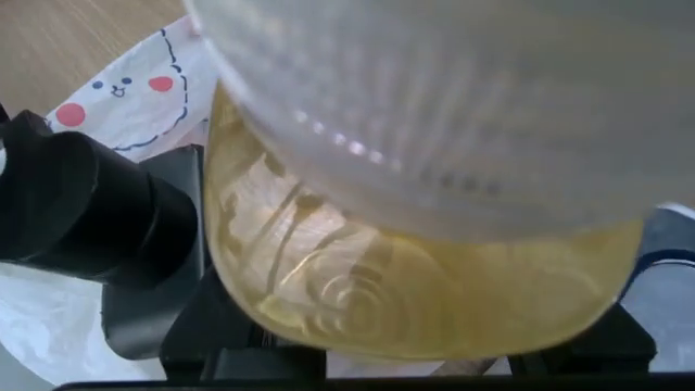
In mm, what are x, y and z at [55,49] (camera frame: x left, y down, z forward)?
(302, -152, 365)

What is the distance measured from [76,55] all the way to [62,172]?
1.190 feet

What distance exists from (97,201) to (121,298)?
4.1 centimetres

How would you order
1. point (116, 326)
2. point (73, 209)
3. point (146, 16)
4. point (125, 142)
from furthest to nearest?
point (146, 16), point (125, 142), point (116, 326), point (73, 209)

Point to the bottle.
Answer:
(434, 250)

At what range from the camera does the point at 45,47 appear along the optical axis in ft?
1.220

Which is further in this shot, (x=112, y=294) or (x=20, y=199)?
(x=112, y=294)

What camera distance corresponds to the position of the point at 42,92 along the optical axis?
0.334 m

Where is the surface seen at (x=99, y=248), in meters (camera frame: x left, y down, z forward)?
(0.058, 0.012, 0.083)

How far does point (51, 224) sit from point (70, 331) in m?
0.062

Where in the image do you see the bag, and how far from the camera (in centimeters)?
(119,98), 18.5 centimeters

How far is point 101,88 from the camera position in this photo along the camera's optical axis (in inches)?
7.16

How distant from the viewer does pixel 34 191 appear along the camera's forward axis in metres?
0.081

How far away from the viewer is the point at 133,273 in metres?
0.096

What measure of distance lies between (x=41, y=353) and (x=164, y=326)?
0.179 feet

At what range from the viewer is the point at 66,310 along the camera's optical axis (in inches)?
4.75

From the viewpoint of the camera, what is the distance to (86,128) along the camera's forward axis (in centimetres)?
17.8

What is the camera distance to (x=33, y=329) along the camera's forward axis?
0.123 m

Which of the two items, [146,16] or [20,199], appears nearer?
[20,199]
